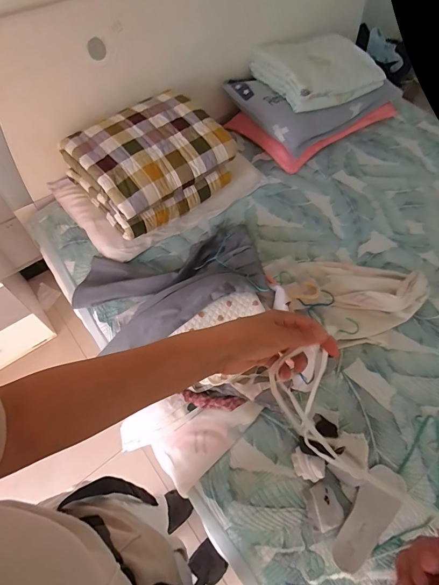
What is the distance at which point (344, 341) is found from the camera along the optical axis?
98.4 centimetres

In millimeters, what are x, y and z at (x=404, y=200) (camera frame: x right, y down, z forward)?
(726, -359, 1306)

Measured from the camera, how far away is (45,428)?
0.293 metres

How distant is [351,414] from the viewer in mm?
902

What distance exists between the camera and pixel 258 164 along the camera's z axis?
139.1 centimetres

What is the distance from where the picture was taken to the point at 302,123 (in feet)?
4.221

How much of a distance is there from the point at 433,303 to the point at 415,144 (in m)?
0.815

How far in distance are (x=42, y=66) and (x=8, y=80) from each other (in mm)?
108

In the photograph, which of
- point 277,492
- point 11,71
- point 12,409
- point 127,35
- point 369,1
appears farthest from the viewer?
point 369,1

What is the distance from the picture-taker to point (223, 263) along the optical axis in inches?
41.08

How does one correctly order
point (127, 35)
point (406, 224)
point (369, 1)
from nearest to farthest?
point (127, 35) → point (406, 224) → point (369, 1)

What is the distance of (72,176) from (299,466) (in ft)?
3.638

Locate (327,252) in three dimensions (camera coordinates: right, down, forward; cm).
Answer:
(38.2, -14.0, 117.9)

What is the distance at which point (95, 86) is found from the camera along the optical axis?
115.8 centimetres

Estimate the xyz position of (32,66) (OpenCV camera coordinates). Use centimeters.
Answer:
(-56.6, -68.1, 100.5)

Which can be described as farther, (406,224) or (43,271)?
(43,271)

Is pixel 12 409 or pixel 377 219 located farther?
pixel 377 219

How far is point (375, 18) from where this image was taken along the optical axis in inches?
67.34

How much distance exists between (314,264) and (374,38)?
1.493 m

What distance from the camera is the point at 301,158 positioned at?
1.360m

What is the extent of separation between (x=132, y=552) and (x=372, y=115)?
1736mm

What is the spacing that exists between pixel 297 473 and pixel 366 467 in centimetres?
16.7

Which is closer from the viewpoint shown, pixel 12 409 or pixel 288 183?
pixel 12 409
